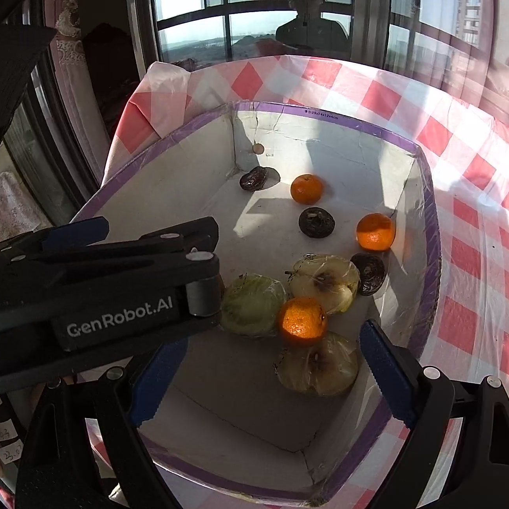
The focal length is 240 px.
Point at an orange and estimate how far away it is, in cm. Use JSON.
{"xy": [302, 321], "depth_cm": 16.8}
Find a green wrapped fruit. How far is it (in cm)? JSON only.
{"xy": [252, 304], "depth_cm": 19.6}
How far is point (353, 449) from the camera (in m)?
0.080
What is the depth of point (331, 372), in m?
0.163
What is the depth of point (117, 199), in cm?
18.9
